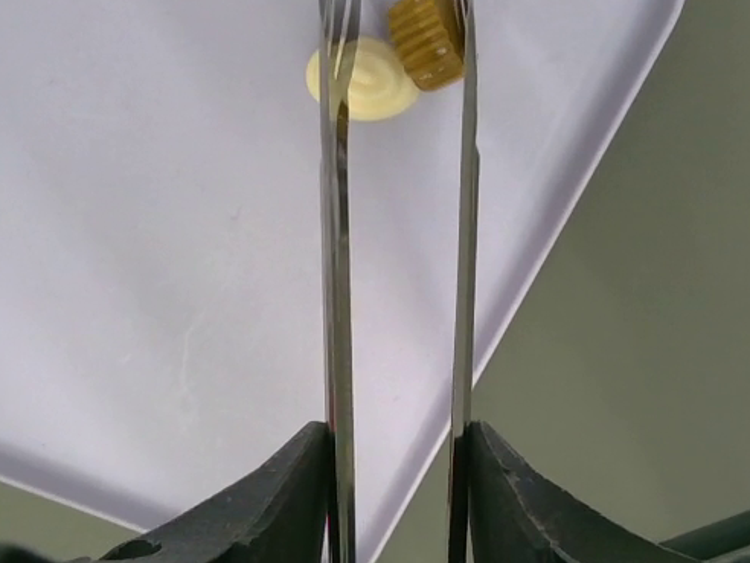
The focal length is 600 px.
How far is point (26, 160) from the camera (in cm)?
21.9
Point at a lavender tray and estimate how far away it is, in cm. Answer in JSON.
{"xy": [156, 254], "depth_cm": 23.2}
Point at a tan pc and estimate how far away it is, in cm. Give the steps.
Position in the image: (426, 34)
Opposite edges: (394, 46), (462, 26)
Span in pixels = √((462 - 394)² + (46 - 26)²) = 71 px
Physical span ≈ 2.2 cm
Distance = focal length × physical span / span in pixels = 600 × 2.2 / 71 = 18.6 cm
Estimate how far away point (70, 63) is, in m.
0.20
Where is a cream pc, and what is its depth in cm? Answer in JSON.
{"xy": [366, 84], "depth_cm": 19.7}
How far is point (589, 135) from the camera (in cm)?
20.4
